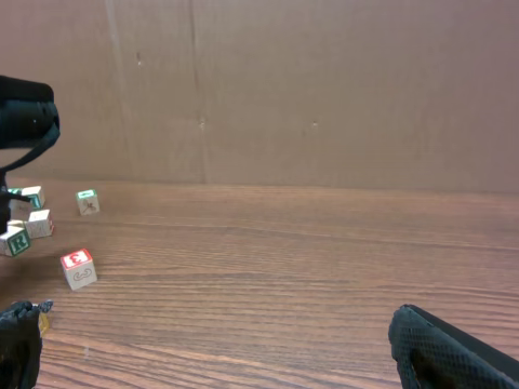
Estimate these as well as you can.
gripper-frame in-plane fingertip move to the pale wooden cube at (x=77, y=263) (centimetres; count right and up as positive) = -16.7, -16.5
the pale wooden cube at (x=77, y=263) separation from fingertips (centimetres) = 34.5
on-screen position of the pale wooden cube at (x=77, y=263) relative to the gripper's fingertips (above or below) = above
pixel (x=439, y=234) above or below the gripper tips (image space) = above
